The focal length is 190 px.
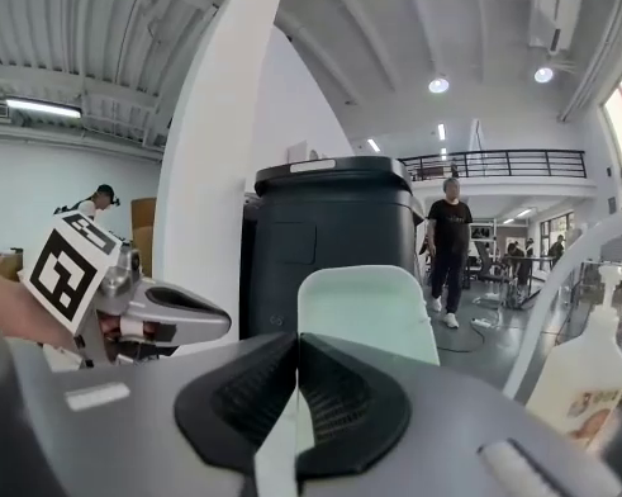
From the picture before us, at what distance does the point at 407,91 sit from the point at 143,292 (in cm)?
597.8

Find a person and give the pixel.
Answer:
(450, 250)

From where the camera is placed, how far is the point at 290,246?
0.576 metres

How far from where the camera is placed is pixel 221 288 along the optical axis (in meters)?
0.553

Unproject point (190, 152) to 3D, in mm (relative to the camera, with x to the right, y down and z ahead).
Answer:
(-332, -265, 436)

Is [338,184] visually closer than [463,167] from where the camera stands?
Yes

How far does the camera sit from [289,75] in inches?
71.63

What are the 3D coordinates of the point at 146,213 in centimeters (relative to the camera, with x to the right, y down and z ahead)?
(-124.0, -25.5, 114.1)

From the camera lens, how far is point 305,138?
2123 millimetres

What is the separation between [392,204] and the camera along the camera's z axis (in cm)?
49.3

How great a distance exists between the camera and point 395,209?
1.617 feet

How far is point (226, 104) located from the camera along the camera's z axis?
0.494m

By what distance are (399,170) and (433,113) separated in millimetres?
5742

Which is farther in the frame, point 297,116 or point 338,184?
point 297,116

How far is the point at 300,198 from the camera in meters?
0.567

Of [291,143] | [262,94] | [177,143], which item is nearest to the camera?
[177,143]

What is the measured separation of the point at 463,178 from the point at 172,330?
5637 millimetres

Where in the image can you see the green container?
(366,306)

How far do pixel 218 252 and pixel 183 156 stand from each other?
0.971 ft
